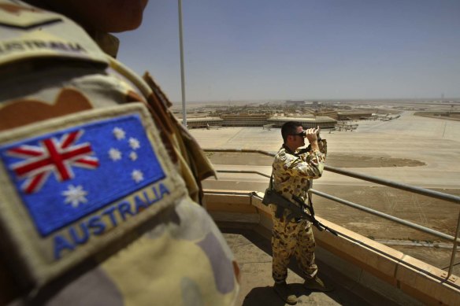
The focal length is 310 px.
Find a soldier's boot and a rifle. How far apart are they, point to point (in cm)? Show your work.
Soldier's boot: pixel (317, 285), depth ≈ 300.2 cm
Rifle: pixel (294, 209), depth ≈ 290.6 cm
Gap in the image plane ≈ 77.9 cm
Depth gap = 300.2 - 290.6 = 9.6 cm
Total distance = √(gap in the image plane² + depth gap²) = √(77.9² + 9.6²) = 78.5 cm
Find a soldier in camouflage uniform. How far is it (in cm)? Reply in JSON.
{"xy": [289, 186], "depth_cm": 295.0}
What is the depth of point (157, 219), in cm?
100.1
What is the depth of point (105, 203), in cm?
92.4
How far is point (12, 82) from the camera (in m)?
0.900
